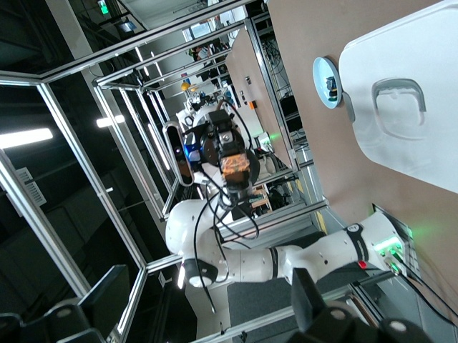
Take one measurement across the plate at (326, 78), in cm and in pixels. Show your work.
Actual size ≈ 18.0 cm
Opposite edges: (321, 57), (334, 108)
Apparent size = √((334 - 321)² + (108 - 57)²) = 53 px
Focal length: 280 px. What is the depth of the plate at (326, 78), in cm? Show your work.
Depth = focal length × actual size / apparent size = 280 × 18.0 / 53 = 95.1 cm
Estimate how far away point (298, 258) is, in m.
0.911
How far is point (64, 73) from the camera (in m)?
1.352
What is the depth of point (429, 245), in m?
0.759
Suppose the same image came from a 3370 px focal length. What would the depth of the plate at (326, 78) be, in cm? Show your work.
Depth = focal length × actual size / apparent size = 3370 × 18.0 / 53 = 1144.5 cm
